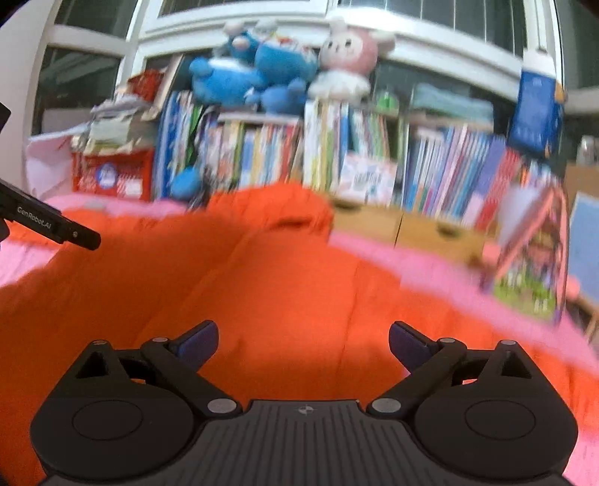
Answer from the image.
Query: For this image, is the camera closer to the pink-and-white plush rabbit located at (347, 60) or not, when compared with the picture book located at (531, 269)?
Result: No.
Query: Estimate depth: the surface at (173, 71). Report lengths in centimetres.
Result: 52.6
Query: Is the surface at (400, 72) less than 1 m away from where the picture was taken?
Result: Yes.
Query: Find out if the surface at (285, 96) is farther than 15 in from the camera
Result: Yes.
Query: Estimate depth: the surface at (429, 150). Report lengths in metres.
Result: 0.527
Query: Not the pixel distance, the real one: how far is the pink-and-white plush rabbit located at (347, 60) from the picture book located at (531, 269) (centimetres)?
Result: 59.7
